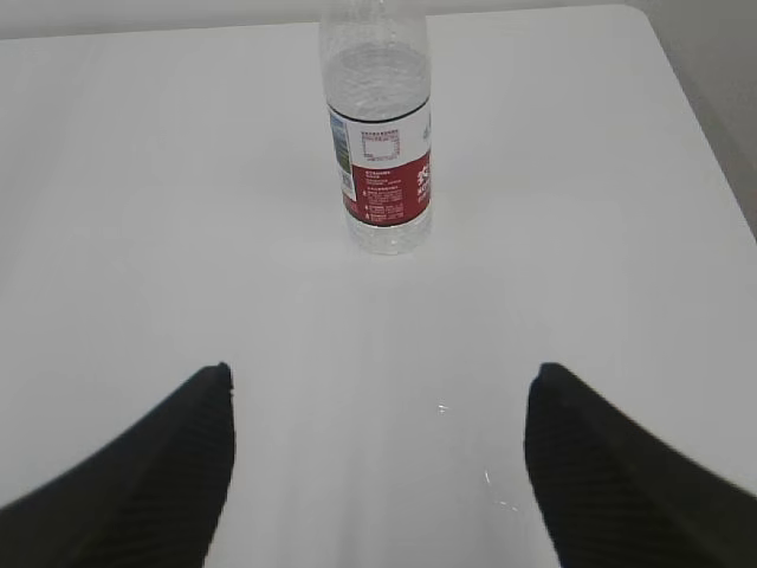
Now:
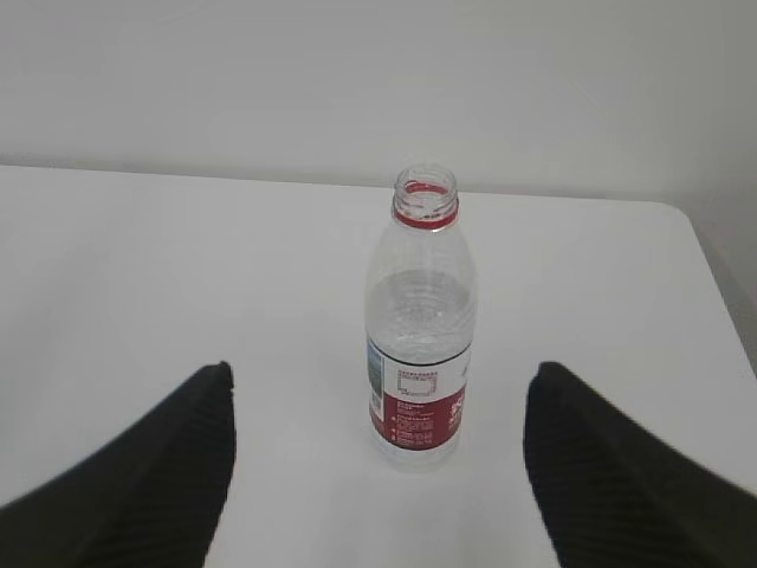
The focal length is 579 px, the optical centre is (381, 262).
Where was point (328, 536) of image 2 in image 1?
[317, 309]
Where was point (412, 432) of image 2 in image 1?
[383, 205]
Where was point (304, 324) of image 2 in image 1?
[275, 146]
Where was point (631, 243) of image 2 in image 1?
[590, 43]
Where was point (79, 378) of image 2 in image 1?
[63, 211]
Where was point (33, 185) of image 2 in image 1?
out of view
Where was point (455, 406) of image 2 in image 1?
[422, 175]
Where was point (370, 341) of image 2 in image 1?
[332, 110]
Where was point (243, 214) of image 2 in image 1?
[201, 55]
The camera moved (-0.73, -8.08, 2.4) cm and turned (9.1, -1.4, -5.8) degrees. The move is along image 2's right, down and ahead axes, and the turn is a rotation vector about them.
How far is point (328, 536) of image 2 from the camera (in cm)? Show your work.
In image 1: (317, 309)
Lens distortion: small
Without the rotation = (317, 309) rotated by (-9.1, 1.4, 5.8) degrees = (321, 397)
Disparity in y = 397 - 536 = -139 px
Pixels from centre = 397 - 262 = 135 px
Depth = (focal length * move down - pixels from centre * move ahead) / disparity = (579 * (-8.08) - 135 * 2.4) / (-139) = (-4678.32 - 324) / (-139) = -5002.32 / (-139) = 36.0 cm
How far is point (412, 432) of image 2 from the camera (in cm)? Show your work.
In image 1: (383, 205)
Lens distortion: small
Without the rotation = (383, 205) rotated by (-9.1, 1.4, 5.8) degrees = (398, 298)
Disparity in y = 298 - 432 = -134 px
Pixels from centre = 298 - 262 = 36 px
Depth = (focal length * move down - pixels from centre * move ahead) / disparity = (579 * (-8.08) - 36 * 2.4) / (-134) = (-4678.32 - 86.4) / (-134) = -4764.72 / (-134) = 35.6 cm
